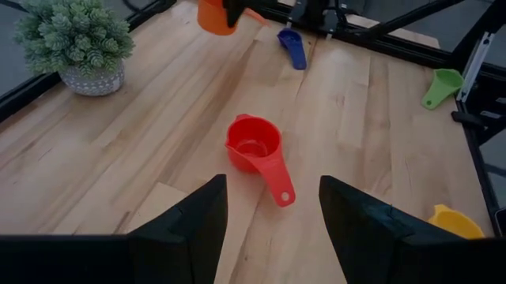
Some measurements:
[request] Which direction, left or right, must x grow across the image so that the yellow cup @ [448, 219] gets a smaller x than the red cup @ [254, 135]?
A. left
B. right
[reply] A
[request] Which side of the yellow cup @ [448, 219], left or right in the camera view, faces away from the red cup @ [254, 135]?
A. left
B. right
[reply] B
